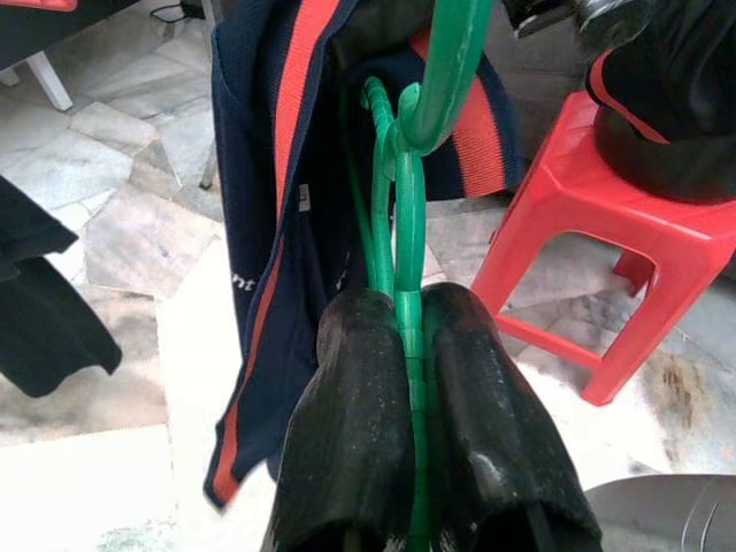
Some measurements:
| further back: the point at 641,200 or the point at 386,276 | The point at 641,200 |
| camera depth of the point at 423,506 | 2.7 inches |
| farther from lens, the point at 304,125 or the point at 100,206 | The point at 100,206 |
| further back: the point at 192,414 or the point at 154,109 | The point at 154,109 |
| range the point at 100,206 to the point at 304,125 | 46.1 inches |
| Distance (the point at 641,200, the point at 154,109) | 49.2 inches |
| line length the point at 386,276 to the point at 192,414 | 33.6 inches |
